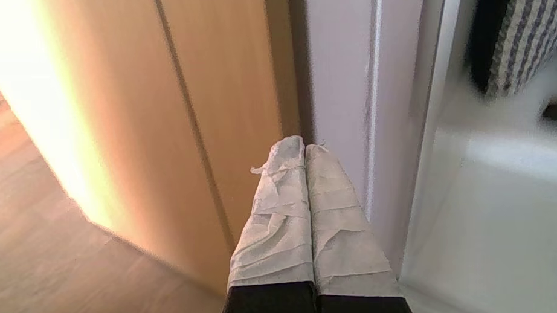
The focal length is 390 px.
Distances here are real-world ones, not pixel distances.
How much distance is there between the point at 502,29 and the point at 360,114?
26.8cm

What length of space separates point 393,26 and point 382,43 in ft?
0.07

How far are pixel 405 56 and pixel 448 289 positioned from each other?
24.14 inches

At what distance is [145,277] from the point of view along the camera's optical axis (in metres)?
1.09

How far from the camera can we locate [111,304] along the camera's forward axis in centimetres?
103.1

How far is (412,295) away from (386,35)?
0.63 metres

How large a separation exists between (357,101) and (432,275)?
56.1cm

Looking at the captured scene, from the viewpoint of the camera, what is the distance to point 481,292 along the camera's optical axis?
854mm

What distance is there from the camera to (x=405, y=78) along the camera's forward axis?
0.50 m

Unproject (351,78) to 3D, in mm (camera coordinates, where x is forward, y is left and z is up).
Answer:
(525, -96, 103)

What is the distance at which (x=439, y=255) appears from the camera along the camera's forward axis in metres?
0.89

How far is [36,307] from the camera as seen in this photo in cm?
105.4

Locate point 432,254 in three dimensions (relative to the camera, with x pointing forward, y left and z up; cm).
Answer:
(90.7, -35.3, -22.5)

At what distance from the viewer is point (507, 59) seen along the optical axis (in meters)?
0.63

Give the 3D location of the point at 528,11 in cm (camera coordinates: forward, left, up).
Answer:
(57.3, -35.4, 20.6)

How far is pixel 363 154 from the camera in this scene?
0.59m

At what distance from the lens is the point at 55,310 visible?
103.7 cm

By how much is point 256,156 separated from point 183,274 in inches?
25.64
